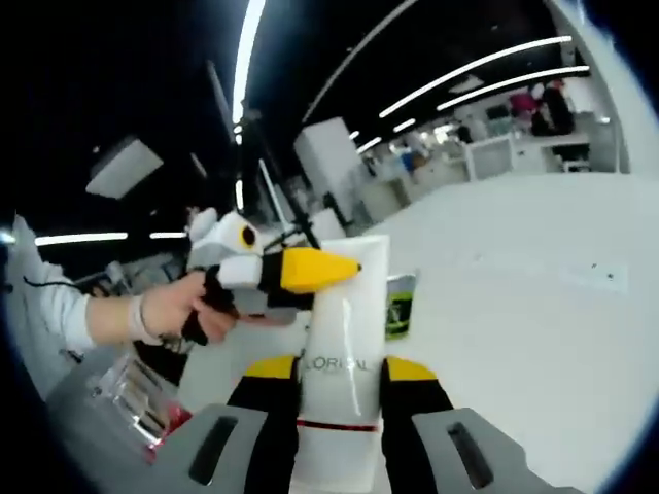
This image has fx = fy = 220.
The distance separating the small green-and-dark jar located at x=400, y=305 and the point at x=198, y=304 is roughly 0.25 m.
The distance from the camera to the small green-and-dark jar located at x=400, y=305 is 0.29 m.
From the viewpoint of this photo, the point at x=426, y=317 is 0.25 m away.
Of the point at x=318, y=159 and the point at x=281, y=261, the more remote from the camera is the point at x=318, y=159.
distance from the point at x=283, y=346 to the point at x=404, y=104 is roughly 5.06 m
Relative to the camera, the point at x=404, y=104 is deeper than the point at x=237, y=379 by 3.48 m.
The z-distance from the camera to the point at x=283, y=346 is 0.32 m.
